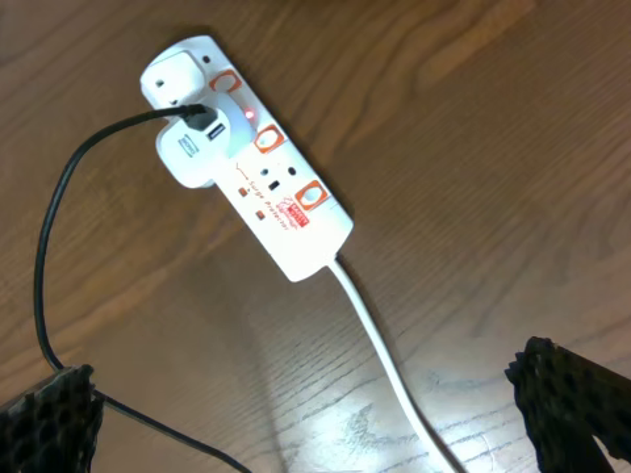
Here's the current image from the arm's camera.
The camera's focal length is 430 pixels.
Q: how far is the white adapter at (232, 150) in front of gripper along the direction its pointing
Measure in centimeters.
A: About 22.4 cm
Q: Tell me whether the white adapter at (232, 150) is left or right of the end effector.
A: Left
